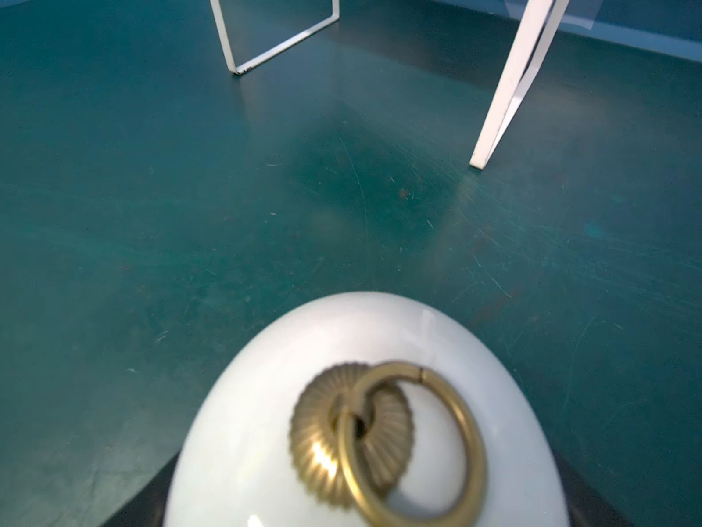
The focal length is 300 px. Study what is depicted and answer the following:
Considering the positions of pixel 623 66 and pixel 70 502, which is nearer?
pixel 70 502

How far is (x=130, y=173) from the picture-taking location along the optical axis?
0.807ft

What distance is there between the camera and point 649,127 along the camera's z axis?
0.998 ft

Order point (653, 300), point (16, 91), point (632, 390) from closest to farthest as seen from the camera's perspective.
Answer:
point (632, 390)
point (653, 300)
point (16, 91)

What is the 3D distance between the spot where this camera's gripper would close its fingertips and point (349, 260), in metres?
0.118

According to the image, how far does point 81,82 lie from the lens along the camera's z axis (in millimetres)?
326

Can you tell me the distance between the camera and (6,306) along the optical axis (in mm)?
179

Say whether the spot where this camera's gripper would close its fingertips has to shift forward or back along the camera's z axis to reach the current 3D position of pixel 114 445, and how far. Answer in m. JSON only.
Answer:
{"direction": "forward", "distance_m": 0.046}

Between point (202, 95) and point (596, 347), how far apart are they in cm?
40.2

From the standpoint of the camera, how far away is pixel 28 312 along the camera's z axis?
6.97 inches

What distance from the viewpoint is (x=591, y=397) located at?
0.520ft

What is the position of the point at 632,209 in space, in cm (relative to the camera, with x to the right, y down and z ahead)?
(22.9, -4.1, 23.7)

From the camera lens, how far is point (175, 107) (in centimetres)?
30.3

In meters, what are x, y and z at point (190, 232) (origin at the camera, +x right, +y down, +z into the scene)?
(-0.116, -0.021, 0.214)

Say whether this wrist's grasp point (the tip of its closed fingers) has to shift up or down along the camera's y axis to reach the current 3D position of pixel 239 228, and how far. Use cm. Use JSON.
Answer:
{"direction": "up", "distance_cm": 7.2}

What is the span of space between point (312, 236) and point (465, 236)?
0.112 meters

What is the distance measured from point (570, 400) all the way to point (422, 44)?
440mm

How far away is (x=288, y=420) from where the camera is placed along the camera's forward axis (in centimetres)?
6.2

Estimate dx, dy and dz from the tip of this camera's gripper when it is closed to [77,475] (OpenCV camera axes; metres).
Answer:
(-0.124, 0.041, 0.039)

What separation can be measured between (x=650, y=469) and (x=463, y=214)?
6.45 inches

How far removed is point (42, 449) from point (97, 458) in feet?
0.088

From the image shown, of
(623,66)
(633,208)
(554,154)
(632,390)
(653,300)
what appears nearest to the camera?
(632,390)

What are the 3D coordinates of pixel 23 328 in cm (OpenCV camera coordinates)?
(-18.8, 3.5, 17.2)

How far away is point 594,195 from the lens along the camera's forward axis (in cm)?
24.5

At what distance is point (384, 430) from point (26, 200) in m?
0.314

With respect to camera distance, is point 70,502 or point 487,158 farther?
point 487,158

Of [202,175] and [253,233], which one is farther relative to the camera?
[202,175]
